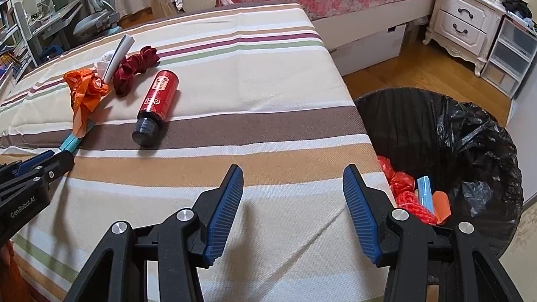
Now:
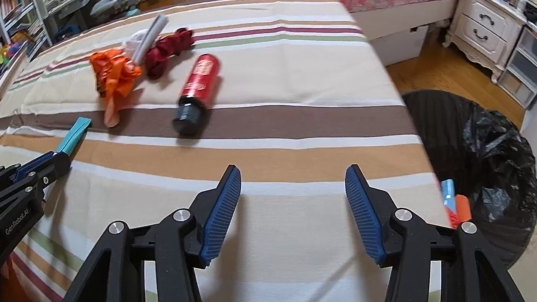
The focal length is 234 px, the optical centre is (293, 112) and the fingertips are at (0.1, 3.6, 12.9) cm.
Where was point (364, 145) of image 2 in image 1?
[308, 147]
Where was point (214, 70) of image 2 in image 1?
[170, 85]
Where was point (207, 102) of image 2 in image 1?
[164, 115]
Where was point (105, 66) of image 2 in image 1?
[76, 82]
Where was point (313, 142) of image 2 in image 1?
[257, 147]
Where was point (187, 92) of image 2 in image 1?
[146, 107]
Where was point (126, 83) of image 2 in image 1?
[93, 99]
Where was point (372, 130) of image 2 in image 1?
[319, 132]
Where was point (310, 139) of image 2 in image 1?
[254, 144]
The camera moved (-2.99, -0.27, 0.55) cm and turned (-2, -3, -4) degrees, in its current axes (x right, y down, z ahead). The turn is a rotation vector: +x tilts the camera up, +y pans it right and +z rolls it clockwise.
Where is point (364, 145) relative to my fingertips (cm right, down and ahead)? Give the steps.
Same point in image 1: (308, 147)
Lens distortion: small
Without the rotation = (308, 147) rotated by (2, 3, 4) degrees = (318, 140)
Parallax in x = 318 − 364 = -46 px
Pixels from centre = 318 − 293 = 25 px
Depth = (focal length × move right − pixels from centre × move ahead) / parallax = (234 × (-2.99) − 25 × 0.55) / (-46) = (-699.66 − 13.75) / (-46) = -713.41 / (-46) = 15.5 cm
Right of the camera ≈ 4.9 cm
Down from the camera ≈ 2.3 cm
From the fingertips = (right, down, depth) − fingertips = (4.9, 2.3, 15.5) − (0.1, 3.6, 12.9) = (4.8, -1.3, 2.6) cm
Between the fingers? no
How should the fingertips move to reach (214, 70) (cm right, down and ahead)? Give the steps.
Same point in image 1: (170, 85)
Lens distortion: too large to triangulate
Estimated depth ≈ 18.0 cm
Right of the camera ≈ -6.4 cm
Down from the camera ≈ -3.4 cm
From the fingertips = (right, down, depth) − fingertips = (-6.4, -3.4, 18.0) − (0.1, 3.6, 12.9) = (-6.5, -7.0, 5.1) cm
Between the fingers? no
